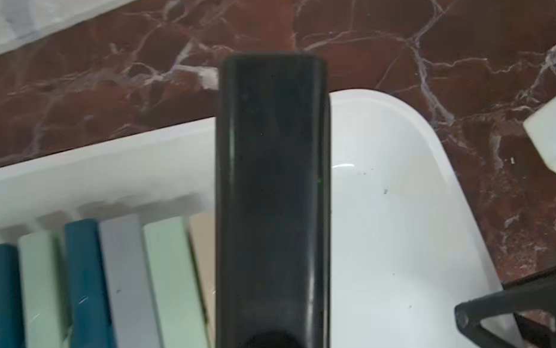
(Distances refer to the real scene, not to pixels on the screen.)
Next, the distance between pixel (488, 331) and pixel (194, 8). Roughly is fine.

332mm

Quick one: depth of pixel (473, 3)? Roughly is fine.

392mm

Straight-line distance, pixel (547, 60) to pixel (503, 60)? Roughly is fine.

41mm

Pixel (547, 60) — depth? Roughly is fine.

373mm

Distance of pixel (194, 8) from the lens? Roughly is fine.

375mm

